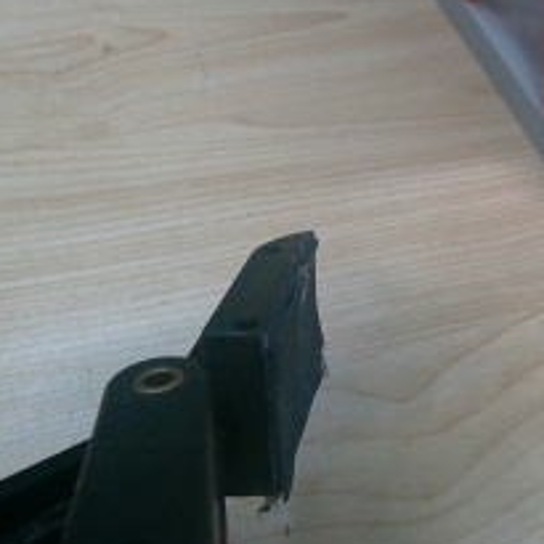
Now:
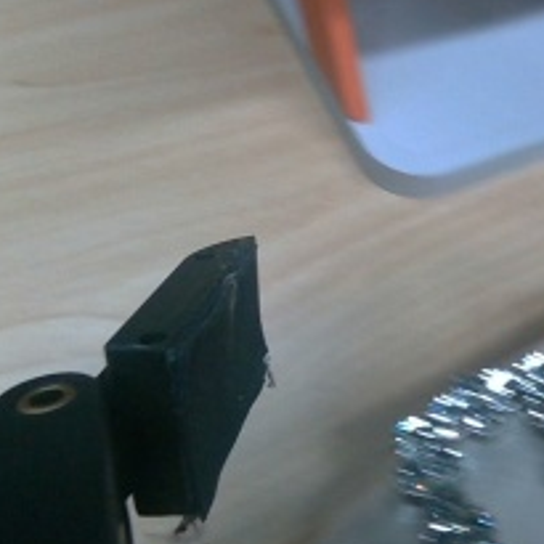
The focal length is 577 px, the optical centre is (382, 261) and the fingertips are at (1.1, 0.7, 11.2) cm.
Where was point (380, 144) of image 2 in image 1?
out of view
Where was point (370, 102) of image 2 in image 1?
out of view
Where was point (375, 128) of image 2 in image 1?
out of view
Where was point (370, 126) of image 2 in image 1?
out of view
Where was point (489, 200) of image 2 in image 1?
out of view
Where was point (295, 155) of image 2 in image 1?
[534, 227]
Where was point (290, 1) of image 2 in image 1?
[516, 62]
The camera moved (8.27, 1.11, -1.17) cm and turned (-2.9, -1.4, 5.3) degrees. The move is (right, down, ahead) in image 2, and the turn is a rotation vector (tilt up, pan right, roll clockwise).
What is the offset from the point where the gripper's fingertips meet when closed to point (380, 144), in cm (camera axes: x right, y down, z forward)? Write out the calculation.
Same point in image 1: out of view, so can't triangulate
Depth by eye ≈ 19.0 cm
Right of the camera = (x - centre x) * depth / focal length = (380 - 382) * 19.0 / 577 = -0.1 cm
Down from the camera = (y - centre y) * depth / focal length = (144 - 261) * 19.0 / 577 = -3.9 cm
Offset = (right, down, depth) - fingertips = (-0.1, -3.9, 19.0) - (1.1, 0.7, 11.2) = (-1.2, -4.6, 7.8) cm
Would the fingertips close on that exact spot? no
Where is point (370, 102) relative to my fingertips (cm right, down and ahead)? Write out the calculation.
Same point in image 1: out of view, so can't triangulate
Depth by eye ≈ 20.1 cm
Right of the camera = (x - centre x) * depth / focal length = (370 - 382) * 20.1 / 577 = -0.4 cm
Down from the camera = (y - centre y) * depth / focal length = (102 - 261) * 20.1 / 577 = -5.5 cm
Offset = (right, down, depth) - fingertips = (-0.4, -5.5, 20.1) - (1.1, 0.7, 11.2) = (-1.5, -6.2, 8.9) cm
Would the fingertips close on that exact spot? no
